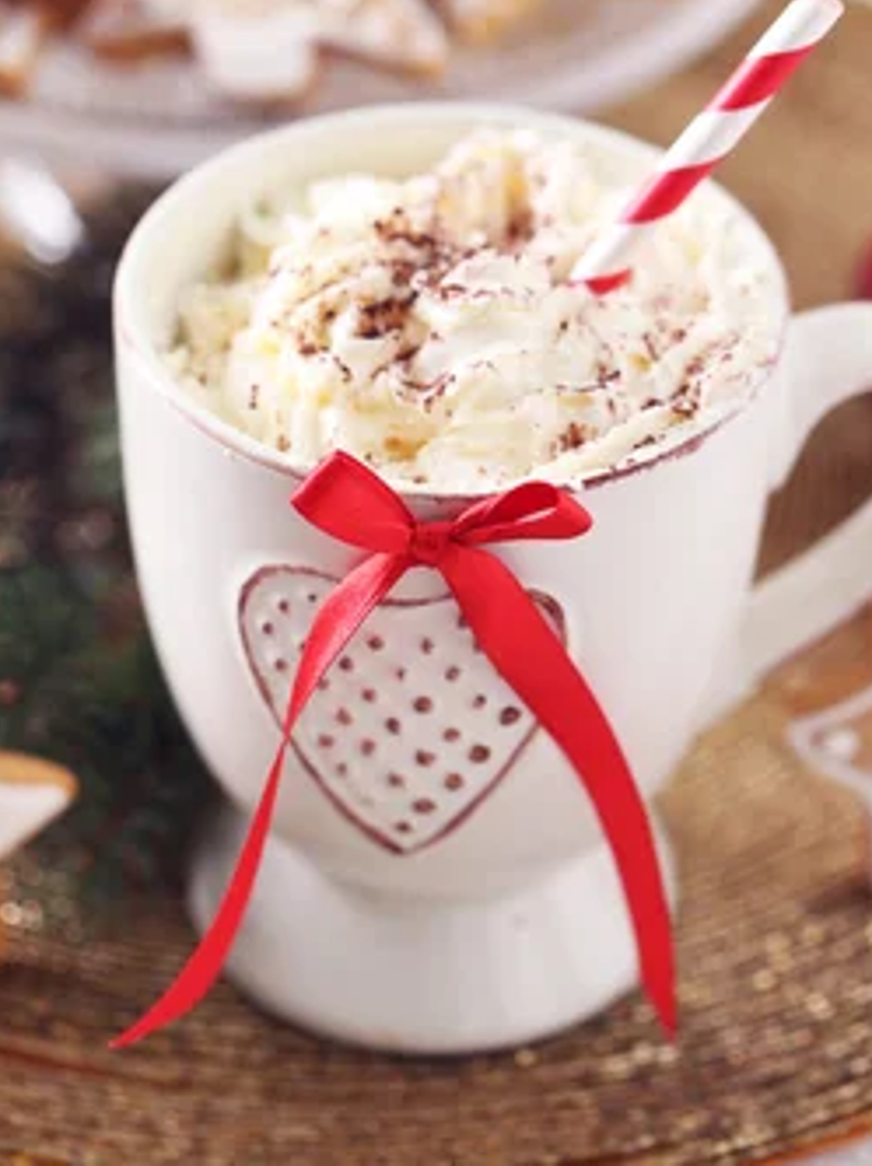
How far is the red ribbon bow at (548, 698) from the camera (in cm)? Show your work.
Edges: (566, 489), (116, 1047)
Physical size ≈ 9.8 cm
Apparent size = √((566 - 116)² + (1047 - 489)²) = 717 px
Focal length ≈ 3270 px
Distance from the camera = focal length × physical size / apparent size = 3270 × 9.8 / 717 = 44.7 cm
